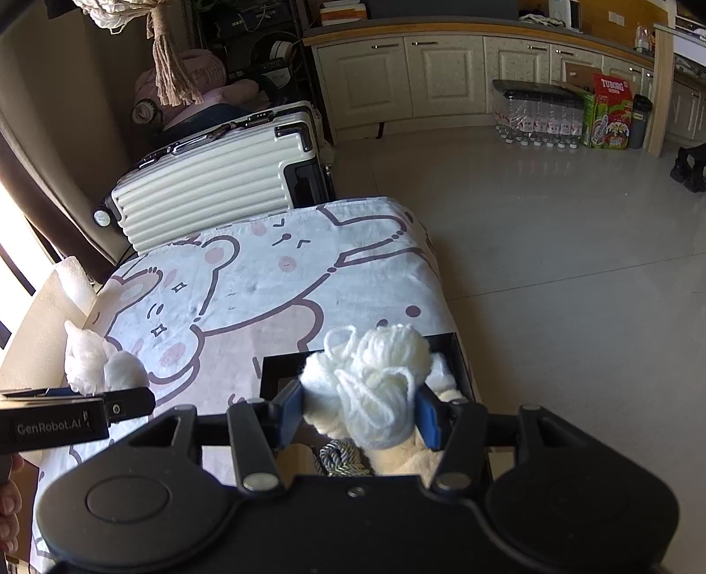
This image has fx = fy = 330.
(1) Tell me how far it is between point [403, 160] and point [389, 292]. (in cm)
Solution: 85.8
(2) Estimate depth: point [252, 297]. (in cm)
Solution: 48.9
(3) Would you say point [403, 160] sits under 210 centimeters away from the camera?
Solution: yep
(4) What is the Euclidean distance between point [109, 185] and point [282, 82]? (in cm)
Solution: 75.0
